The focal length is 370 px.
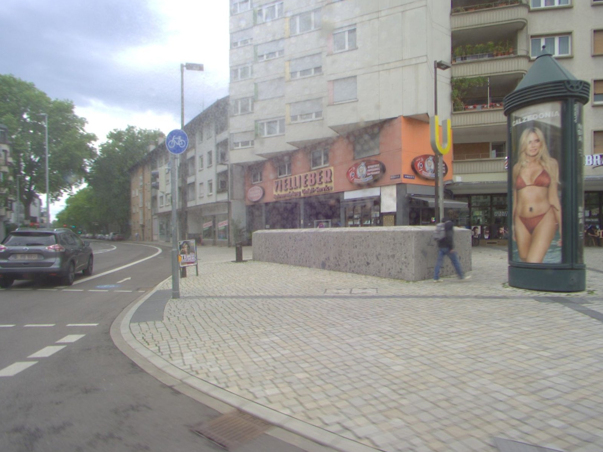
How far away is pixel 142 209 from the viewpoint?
206 feet

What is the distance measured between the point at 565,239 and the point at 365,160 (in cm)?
1418

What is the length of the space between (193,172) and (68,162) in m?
35.7

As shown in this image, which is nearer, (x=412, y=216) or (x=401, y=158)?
(x=401, y=158)

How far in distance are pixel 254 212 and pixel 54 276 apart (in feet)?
80.5

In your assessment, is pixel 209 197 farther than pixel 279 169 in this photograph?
Yes

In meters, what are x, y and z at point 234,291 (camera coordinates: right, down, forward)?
(-1.71, 1.62, 9.55)

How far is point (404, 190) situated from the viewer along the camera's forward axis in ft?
64.0

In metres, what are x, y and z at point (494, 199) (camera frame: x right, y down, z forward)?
(12.92, -1.75, 25.06)

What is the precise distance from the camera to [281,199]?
29.1 meters

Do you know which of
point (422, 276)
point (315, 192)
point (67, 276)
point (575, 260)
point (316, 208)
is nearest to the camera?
point (575, 260)

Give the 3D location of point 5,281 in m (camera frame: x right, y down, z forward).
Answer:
(-8.61, 1.54, 10.84)

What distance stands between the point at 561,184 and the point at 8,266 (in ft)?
45.2

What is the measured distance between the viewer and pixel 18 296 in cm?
935

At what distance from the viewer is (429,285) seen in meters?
9.52

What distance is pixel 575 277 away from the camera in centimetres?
795

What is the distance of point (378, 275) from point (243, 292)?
4.13m

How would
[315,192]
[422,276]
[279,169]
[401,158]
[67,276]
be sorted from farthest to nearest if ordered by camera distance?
[279,169]
[315,192]
[401,158]
[67,276]
[422,276]

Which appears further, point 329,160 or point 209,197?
point 209,197

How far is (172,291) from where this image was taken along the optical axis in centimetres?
1029

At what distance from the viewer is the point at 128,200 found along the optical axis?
7338 centimetres

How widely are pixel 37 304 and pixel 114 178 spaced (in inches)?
2877

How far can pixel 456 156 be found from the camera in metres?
24.1
